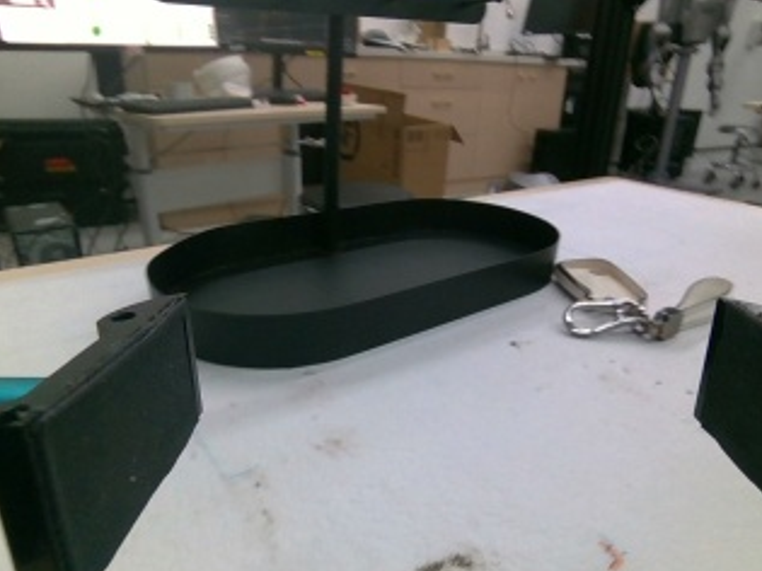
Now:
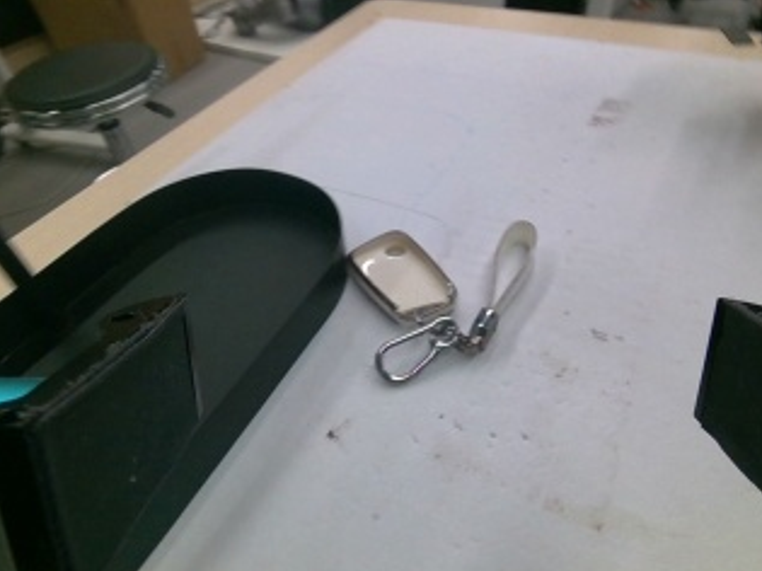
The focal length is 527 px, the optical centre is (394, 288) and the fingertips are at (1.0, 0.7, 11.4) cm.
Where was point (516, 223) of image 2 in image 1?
[712, 278]
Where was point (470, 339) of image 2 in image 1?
[652, 322]
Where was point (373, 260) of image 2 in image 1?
[578, 271]
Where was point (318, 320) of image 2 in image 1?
[518, 292]
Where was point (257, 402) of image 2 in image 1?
[458, 313]
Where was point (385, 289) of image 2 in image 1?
[583, 281]
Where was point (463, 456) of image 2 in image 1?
[626, 384]
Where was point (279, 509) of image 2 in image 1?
[460, 363]
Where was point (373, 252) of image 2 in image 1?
[579, 269]
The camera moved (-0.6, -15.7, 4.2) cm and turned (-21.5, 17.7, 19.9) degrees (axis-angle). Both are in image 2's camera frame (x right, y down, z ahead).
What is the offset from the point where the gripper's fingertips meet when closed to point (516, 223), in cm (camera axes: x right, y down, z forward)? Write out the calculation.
In image 1: (712, 278)
Lens distortion: small
With the camera's turn undone = (712, 278) rotated by (21.5, -17.7, -19.9) degrees = (488, 3)
Shift in y = 3 - 223 = -220 px
Pixels from centre = 3 - 288 = -285 px
Depth = (focal length · move down - pixels from centre · move ahead) / shift = (527 · (-15.7) - (-285) · 4.2) / (-220) = (-8273.9 - (-1197)) / (-220) = -7076.9 / (-220) = 32.2 cm
Right of the camera = (x - centre x) · depth / focal length = (516 - 394) · 32.2 / 527 = 7.5 cm
Down from the camera = (y - centre y) · depth / focal length = (223 - 288) · 32.2 / 527 = -4.0 cm
From the fingertips = (right, down, depth) - fingertips = (7.5, -4.0, 32.2) - (1.0, 0.7, 11.4) = (6.5, -4.7, 20.8) cm
Is that point where the fingertips would close? no
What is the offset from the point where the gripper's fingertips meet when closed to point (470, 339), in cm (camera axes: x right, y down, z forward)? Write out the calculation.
In image 1: (652, 322)
Lens distortion: small
With the camera's turn undone = (652, 322) rotated by (21.5, -17.7, -19.9) degrees = (446, 65)
Shift in y = 65 - 339 = -274 px
Pixels from centre = 65 - 288 = -223 px
Depth = (focal length · move down - pixels from centre · move ahead) / shift = (527 · (-15.7) - (-223) · 4.2) / (-274) = (-8273.9 - (-936.6)) / (-274) = -7337.3 / (-274) = 26.8 cm
Right of the camera = (x - centre x) · depth / focal length = (470 - 394) · 26.8 / 527 = 3.9 cm
Down from the camera = (y - centre y) · depth / focal length = (339 - 288) · 26.8 / 527 = 2.6 cm
From the fingertips = (right, down, depth) - fingertips = (3.9, 2.6, 26.8) - (1.0, 0.7, 11.4) = (2.9, 1.9, 15.4) cm
Is that point where the fingertips would close? no
